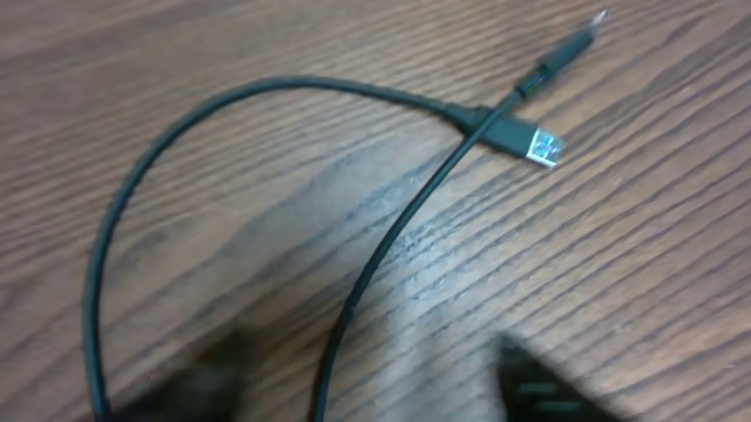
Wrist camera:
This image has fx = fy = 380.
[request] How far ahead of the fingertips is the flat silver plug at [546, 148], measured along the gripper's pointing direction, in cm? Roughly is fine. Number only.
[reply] 8
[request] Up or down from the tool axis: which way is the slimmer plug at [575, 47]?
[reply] up
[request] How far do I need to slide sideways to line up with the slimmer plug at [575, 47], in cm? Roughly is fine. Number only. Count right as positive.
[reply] 9
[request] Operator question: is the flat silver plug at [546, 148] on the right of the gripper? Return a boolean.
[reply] true
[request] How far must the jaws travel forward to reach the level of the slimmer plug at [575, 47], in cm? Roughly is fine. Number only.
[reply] 11
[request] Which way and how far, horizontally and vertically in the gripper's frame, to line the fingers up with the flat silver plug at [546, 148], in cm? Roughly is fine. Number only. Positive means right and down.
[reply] 7, -3
